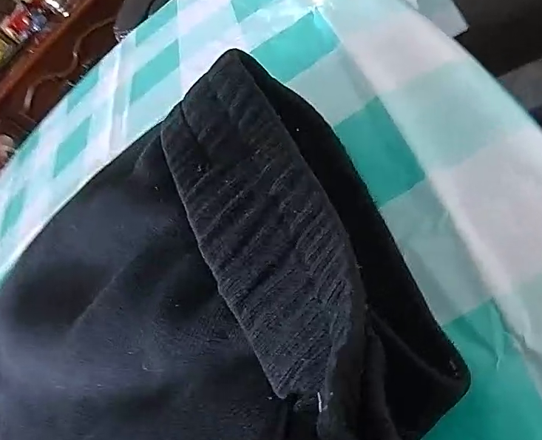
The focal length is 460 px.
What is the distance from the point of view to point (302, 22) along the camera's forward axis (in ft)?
0.94

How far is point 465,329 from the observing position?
139mm

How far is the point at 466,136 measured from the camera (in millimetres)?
175

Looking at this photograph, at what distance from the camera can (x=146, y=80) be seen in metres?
0.38

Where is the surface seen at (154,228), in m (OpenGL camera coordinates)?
(-0.056, -0.003, -0.216)

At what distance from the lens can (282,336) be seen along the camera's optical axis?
0.13 metres

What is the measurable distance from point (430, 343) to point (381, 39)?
0.17m

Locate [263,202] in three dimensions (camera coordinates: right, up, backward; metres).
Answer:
(-0.003, 0.006, -0.158)

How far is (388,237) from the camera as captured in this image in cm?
15.5

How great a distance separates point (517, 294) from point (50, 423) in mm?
237

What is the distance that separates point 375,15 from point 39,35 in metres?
1.12

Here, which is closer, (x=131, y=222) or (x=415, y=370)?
(x=415, y=370)

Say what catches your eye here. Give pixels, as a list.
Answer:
- black pants (100, 285)

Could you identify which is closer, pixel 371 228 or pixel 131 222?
pixel 371 228

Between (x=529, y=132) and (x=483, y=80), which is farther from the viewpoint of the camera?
(x=483, y=80)

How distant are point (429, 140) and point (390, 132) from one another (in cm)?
2.0

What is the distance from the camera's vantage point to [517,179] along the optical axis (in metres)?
0.15

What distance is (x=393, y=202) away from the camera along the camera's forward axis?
179 mm
